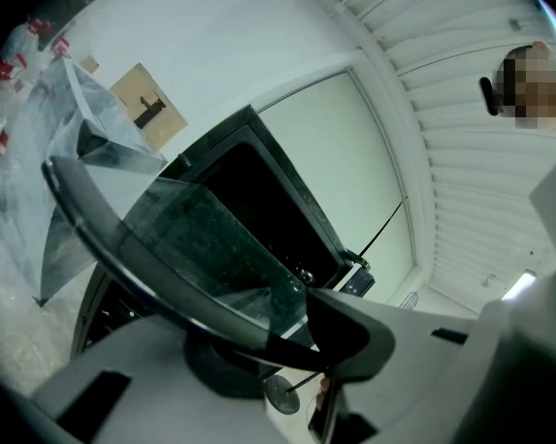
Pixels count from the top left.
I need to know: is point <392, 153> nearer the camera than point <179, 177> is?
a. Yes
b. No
b
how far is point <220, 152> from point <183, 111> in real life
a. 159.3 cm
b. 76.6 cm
b
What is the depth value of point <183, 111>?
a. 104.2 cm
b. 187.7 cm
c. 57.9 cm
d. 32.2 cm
c
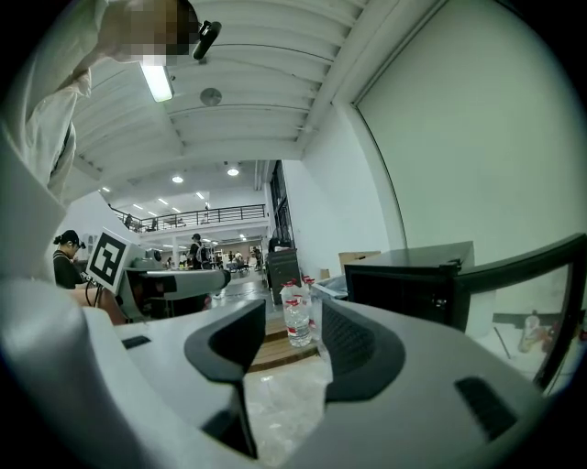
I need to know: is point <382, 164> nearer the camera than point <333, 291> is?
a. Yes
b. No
b
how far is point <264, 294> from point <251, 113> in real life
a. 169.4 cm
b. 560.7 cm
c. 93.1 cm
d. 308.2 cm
d
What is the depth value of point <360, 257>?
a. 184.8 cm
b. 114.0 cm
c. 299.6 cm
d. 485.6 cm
b
